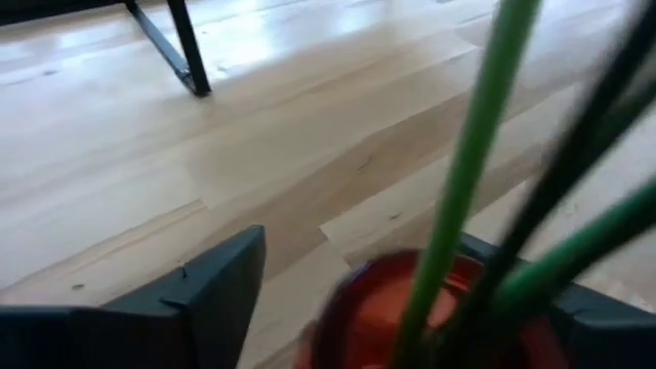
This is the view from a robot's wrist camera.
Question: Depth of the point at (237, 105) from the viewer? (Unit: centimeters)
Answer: 25.5

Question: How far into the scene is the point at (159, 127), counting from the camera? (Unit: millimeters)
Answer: 236

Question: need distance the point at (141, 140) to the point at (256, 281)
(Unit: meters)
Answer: 0.179

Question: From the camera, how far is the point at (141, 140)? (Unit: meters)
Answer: 0.227

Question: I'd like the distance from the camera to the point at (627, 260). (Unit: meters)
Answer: 0.181

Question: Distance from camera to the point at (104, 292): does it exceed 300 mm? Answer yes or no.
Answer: No

